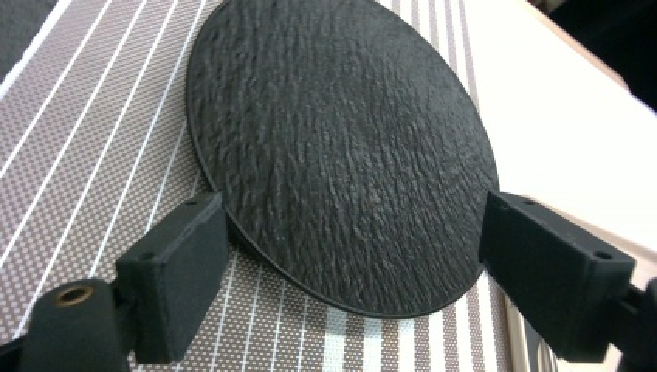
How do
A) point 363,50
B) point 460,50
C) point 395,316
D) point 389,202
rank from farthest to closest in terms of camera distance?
point 460,50
point 363,50
point 389,202
point 395,316

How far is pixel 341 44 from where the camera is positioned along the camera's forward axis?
220 mm

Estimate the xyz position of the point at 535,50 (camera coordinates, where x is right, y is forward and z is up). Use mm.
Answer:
(270, 435, 177)

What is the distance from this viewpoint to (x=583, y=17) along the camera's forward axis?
1.147 metres

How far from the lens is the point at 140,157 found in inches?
5.69

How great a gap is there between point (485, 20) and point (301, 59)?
0.981 feet

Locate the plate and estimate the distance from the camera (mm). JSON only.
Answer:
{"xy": [341, 148], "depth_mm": 194}

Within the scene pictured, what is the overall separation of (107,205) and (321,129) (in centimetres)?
10.9

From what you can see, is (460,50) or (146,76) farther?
(460,50)

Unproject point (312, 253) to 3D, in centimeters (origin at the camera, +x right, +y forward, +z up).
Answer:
(-0.7, 15.2, -3.0)

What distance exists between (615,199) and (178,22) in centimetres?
48.6

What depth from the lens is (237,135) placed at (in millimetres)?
154

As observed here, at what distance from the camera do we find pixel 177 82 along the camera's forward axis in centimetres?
16.7

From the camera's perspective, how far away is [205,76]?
15.3cm

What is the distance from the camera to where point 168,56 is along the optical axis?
0.169 metres

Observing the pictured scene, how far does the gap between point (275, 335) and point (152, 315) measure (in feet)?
0.321

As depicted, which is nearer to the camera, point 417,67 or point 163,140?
point 163,140

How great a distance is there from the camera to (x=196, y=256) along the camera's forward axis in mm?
73
